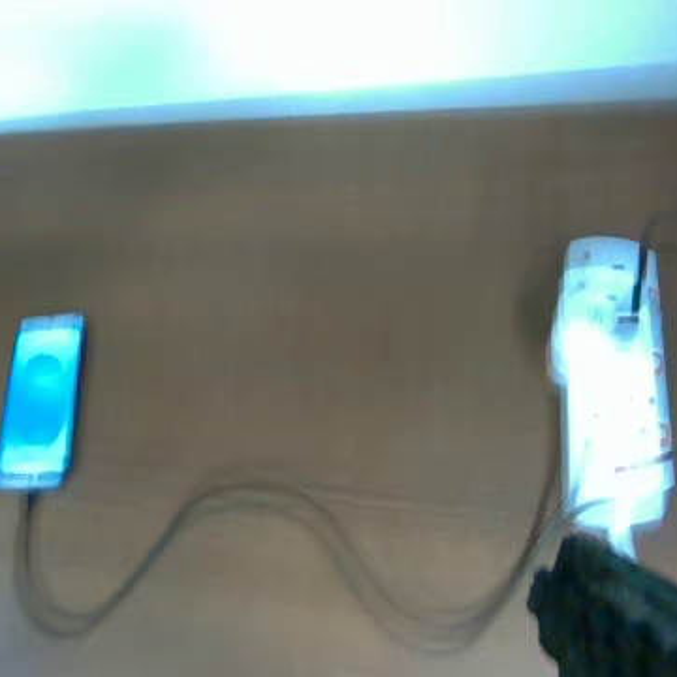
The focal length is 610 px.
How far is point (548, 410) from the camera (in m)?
0.495
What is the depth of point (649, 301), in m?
0.494
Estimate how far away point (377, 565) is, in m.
0.479
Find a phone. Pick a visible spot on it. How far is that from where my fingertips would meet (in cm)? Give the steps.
Where the fingertips would meet: pixel (262, 560), depth ≈ 9.5 cm
Phone: pixel (49, 345), depth ≈ 60.3 cm
Ahead = object depth − fingertip depth = 60.3 − 9.5 = 50.8 cm
Right of the fingertips ≈ -21.1 cm
Down from the fingertips ≈ -2.7 cm
Total distance = √(ahead² + right² + down²) = √(50.8² + (-21.1)² + (-2.7)²) = 55.1 cm
